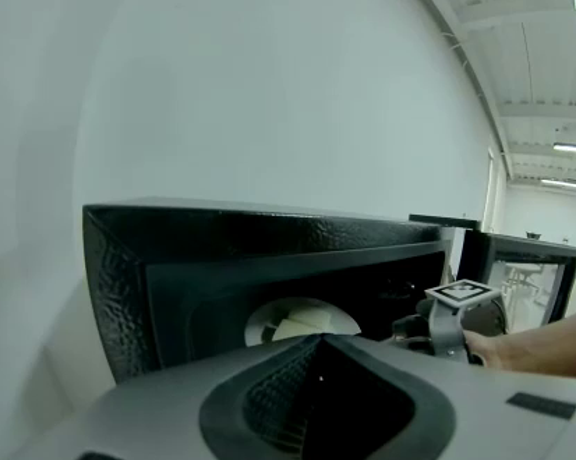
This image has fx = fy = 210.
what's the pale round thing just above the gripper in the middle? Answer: it looks like a white plate or shallow dish with something pale on it.
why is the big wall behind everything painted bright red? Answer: it's not red, it's white
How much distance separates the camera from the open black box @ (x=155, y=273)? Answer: 7.9 cm
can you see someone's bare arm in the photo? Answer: yes, a bare forearm comes in from the right side.
